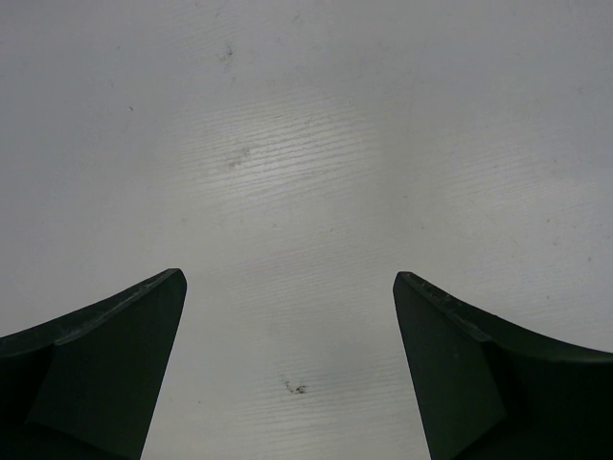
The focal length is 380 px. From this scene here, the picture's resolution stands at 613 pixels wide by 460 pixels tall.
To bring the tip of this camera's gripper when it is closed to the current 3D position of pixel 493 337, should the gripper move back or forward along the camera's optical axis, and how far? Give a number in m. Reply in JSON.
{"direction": "back", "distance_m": 0.069}

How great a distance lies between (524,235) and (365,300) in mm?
125

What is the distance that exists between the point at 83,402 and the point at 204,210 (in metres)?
0.231

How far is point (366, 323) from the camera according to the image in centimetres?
28.7

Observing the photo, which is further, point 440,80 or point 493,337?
point 440,80

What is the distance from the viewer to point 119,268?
315mm

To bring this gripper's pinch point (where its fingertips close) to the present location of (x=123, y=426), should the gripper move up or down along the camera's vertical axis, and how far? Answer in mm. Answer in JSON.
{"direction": "down", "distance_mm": 35}

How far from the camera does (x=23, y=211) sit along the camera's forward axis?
1.073 feet

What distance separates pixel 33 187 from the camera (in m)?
0.326

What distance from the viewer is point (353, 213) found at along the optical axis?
0.288 metres

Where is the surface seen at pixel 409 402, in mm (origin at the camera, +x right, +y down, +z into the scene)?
(81, 127, 283)

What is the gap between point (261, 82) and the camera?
29.9 centimetres

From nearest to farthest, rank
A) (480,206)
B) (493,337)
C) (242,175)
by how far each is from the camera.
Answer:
(493,337) → (480,206) → (242,175)

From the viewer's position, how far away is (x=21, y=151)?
0.328 m

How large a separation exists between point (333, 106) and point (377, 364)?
202 millimetres

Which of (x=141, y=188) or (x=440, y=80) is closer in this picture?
(x=440, y=80)

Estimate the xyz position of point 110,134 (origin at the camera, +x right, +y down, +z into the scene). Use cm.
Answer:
(-16.4, -8.6, 31.6)

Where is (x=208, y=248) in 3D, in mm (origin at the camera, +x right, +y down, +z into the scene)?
(-77, 10, 304)

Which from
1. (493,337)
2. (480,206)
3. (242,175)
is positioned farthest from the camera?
(242,175)

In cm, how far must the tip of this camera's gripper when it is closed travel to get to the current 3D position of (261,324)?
16.0

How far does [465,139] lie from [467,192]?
0.039 m

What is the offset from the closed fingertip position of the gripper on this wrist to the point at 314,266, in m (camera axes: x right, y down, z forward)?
(0.015, 0.007, 0.143)

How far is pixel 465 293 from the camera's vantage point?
0.277 metres

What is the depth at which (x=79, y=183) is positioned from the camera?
32.0cm

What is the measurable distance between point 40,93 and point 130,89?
8.6 cm

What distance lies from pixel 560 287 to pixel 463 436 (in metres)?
0.234
